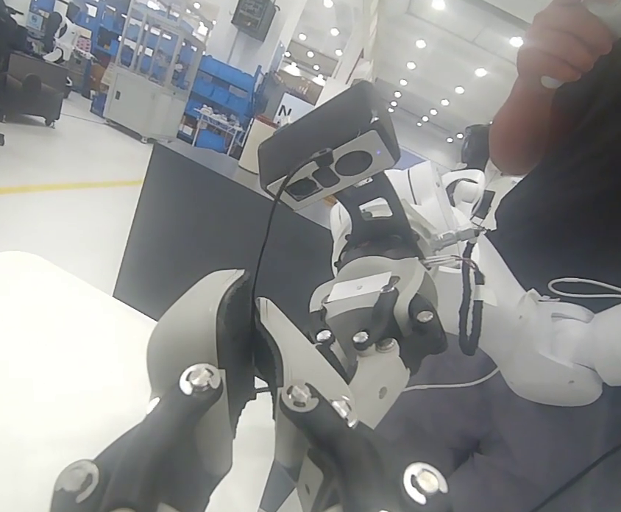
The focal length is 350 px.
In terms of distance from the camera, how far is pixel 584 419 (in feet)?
1.427

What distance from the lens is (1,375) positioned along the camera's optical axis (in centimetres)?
35.7

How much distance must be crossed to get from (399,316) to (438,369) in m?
0.463

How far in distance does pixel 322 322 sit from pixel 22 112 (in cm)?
442.2

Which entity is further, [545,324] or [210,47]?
[210,47]

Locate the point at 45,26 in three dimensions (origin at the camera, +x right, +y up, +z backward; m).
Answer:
(-2.682, 2.384, -3.414)

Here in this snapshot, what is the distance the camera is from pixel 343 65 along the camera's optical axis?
6.781 m

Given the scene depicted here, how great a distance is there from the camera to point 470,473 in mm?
537

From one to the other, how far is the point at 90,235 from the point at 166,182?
170.8 cm

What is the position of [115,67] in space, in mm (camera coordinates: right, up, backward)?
(-2724, 2681, -4895)

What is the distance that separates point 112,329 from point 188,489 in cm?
54.8

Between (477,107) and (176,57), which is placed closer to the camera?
(176,57)

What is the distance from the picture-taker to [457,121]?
697.8 cm

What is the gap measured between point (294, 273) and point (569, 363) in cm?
52.9

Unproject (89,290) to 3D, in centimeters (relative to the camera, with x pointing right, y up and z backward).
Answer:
(-40.2, -5.8, -58.8)

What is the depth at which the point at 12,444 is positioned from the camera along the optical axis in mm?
296

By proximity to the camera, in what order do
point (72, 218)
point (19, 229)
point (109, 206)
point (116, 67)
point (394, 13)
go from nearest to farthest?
point (19, 229)
point (72, 218)
point (109, 206)
point (116, 67)
point (394, 13)

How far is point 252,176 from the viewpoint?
3.279 ft

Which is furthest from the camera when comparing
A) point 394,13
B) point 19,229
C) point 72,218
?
point 394,13

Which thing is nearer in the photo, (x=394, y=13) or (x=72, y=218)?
(x=72, y=218)

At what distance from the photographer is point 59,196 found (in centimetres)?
238.4

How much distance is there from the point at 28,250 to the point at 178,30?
184.44 inches

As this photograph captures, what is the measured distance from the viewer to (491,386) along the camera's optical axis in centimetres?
54.6
